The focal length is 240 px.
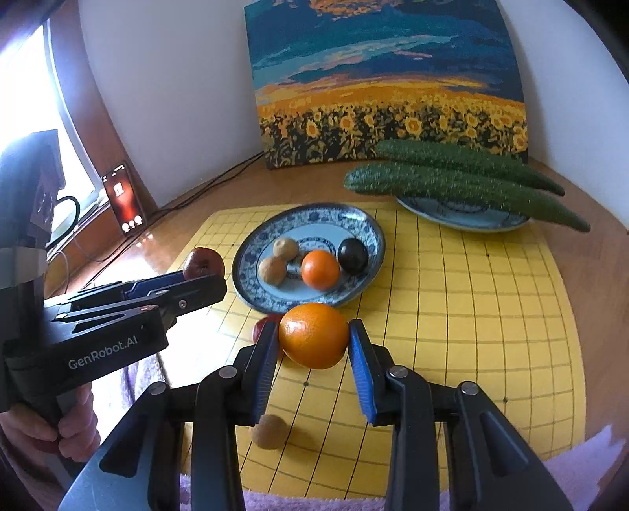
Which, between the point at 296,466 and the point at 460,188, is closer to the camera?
the point at 296,466

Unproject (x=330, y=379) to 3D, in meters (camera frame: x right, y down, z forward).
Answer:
(0.010, 0.079, 0.152)

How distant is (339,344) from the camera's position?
0.350 ft

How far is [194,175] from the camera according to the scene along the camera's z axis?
1.588ft

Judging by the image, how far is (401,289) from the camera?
0.616 ft

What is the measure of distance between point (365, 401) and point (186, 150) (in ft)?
1.850

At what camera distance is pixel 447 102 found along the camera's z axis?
0.277 metres

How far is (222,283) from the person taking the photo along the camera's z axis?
150 mm

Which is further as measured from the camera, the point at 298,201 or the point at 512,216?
the point at 298,201

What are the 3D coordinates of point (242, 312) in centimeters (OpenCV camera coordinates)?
(-6.6, 4.4, 20.9)

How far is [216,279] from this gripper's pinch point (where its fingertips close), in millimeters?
72

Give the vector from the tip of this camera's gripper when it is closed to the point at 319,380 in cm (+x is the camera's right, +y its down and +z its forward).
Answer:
(0.2, 4.4, 2.3)

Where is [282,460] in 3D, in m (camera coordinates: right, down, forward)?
(-0.021, 0.126, 0.116)

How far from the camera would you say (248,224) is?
310 millimetres

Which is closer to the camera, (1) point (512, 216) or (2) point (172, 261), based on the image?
(1) point (512, 216)

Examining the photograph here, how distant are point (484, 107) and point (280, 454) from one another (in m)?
0.496

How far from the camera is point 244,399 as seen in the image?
0.222 feet

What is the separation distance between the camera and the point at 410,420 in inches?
2.12

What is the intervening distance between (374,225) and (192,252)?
0.161m

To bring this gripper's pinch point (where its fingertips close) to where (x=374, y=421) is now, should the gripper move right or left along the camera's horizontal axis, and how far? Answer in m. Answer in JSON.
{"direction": "right", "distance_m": 0.018}

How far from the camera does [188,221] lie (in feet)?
1.255

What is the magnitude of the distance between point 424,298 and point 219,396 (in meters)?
0.163

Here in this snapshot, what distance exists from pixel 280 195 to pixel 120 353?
320mm

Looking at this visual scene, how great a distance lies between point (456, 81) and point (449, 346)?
386mm

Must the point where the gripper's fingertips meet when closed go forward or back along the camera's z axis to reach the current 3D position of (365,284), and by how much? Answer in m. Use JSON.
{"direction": "forward", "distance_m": 0.052}

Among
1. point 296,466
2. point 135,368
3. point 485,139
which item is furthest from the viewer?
point 485,139

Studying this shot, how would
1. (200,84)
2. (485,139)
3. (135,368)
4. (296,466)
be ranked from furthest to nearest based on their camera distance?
(200,84)
(485,139)
(135,368)
(296,466)
